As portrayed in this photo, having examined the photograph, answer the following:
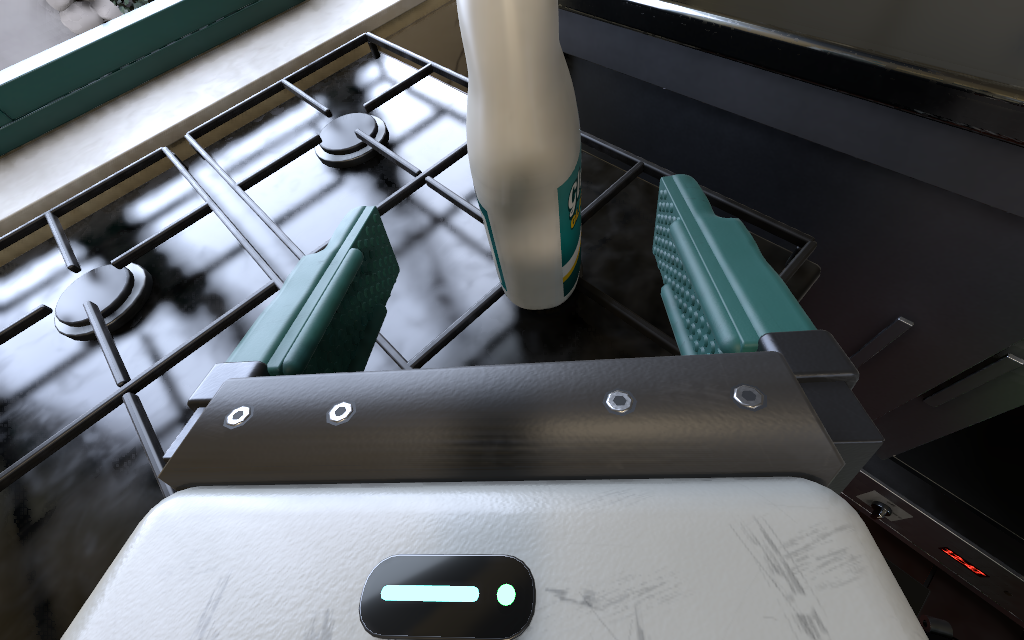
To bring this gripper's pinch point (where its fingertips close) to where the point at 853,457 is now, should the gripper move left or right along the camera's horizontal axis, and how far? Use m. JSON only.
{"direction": "right", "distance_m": 0.051}

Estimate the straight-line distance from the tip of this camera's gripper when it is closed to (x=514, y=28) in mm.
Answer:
77

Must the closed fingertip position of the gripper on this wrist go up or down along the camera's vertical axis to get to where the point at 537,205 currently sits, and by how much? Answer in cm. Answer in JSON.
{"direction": "up", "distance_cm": 2.0}

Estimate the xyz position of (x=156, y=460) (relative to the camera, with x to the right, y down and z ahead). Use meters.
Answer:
(-0.218, 0.086, 0.260)

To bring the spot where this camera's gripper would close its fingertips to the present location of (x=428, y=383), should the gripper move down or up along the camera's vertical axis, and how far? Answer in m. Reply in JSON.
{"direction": "down", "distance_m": 0.043}

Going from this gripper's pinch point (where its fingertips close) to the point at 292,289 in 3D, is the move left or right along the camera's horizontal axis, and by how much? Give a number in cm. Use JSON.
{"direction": "left", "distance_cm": 6.1}

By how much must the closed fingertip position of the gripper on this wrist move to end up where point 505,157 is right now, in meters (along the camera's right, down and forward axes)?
(-0.005, -0.037, 0.032)

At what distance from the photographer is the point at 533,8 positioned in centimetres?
15.6

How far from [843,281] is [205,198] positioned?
28.45 inches

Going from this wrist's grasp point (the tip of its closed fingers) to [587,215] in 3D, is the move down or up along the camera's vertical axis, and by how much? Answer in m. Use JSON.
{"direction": "up", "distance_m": 0.046}

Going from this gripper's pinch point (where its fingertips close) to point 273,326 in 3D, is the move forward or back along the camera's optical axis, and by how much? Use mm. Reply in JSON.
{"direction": "back", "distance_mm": 49}

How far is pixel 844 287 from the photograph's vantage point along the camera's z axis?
540 millimetres

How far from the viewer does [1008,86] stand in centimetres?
31.1

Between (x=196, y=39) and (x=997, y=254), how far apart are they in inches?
37.10

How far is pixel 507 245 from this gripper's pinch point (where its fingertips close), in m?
0.073

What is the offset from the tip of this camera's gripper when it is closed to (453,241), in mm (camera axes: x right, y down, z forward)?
(-52, -35, 212)

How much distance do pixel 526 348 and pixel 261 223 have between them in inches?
11.77

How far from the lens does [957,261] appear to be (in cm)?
43.0

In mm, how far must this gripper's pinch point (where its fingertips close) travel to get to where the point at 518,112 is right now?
56

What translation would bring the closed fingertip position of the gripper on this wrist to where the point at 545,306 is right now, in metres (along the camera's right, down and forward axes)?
(0.019, 0.024, 0.119)
